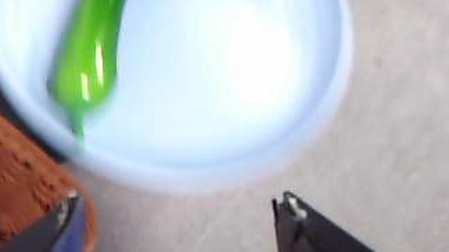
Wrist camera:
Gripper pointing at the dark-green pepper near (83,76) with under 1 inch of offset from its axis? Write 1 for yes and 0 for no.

0

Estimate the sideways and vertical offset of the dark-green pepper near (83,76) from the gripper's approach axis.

left 46 mm, down 26 mm

